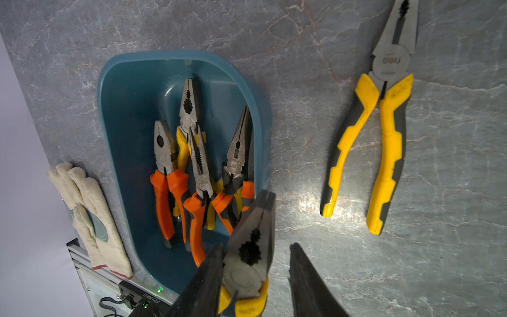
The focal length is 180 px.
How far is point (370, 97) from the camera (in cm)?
12.9
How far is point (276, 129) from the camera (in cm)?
18.0
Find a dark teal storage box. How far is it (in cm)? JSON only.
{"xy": [141, 80], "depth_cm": 17.7}
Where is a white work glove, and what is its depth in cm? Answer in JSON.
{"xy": [80, 189], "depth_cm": 35.2}
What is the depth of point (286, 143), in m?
0.180
